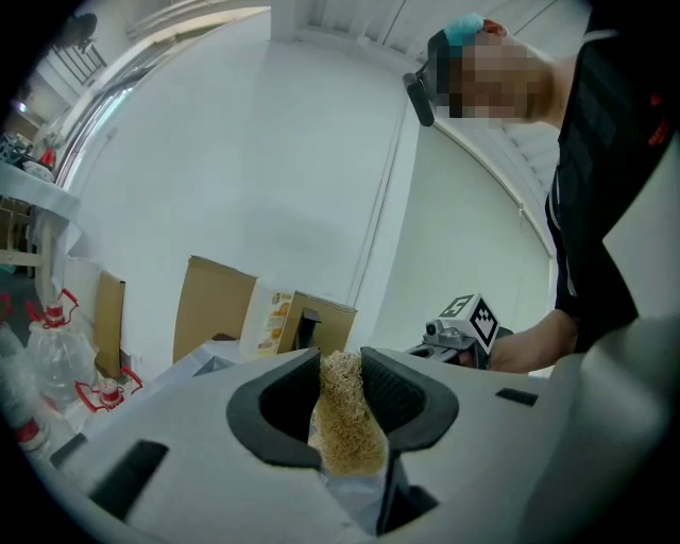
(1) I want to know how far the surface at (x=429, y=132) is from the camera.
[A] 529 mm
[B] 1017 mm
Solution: B
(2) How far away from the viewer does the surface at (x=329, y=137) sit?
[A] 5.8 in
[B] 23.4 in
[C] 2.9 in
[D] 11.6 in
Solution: B
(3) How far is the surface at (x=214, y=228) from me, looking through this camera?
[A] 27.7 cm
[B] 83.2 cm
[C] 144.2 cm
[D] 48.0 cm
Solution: D
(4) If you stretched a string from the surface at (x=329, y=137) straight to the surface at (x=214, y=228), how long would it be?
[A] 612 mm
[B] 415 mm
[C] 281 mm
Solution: A
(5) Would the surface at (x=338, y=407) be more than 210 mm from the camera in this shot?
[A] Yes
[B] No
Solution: B
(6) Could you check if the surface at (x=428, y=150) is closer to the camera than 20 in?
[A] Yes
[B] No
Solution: B
